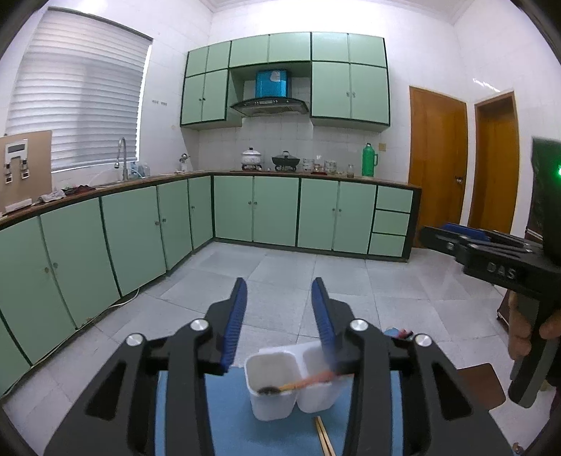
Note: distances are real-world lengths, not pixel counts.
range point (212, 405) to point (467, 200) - 3.14m.
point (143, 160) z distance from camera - 1.80m.
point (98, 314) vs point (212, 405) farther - Point (98, 314).
